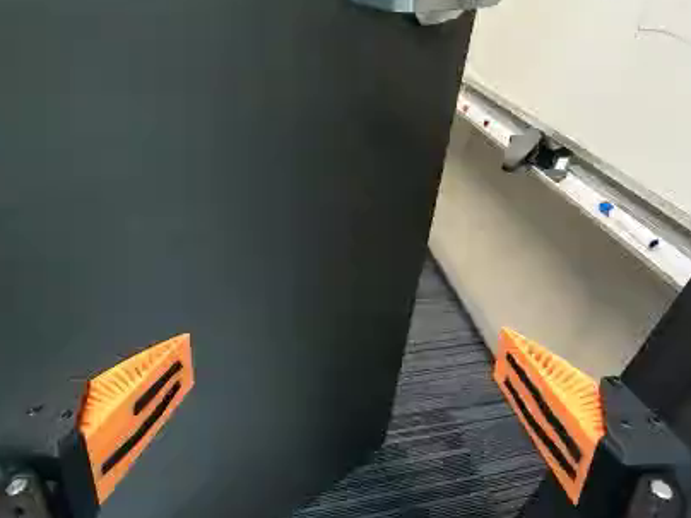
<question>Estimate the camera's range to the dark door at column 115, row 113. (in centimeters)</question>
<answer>Depth: 27.8 centimeters.</answer>
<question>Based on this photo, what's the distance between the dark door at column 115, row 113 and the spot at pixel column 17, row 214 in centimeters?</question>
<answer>They're about 9.5 centimeters apart.</answer>
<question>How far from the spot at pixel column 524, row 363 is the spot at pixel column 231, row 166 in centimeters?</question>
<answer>Around 29.1 centimeters, point to point.</answer>
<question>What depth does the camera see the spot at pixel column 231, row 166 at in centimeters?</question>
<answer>36.1 centimeters, roughly.</answer>
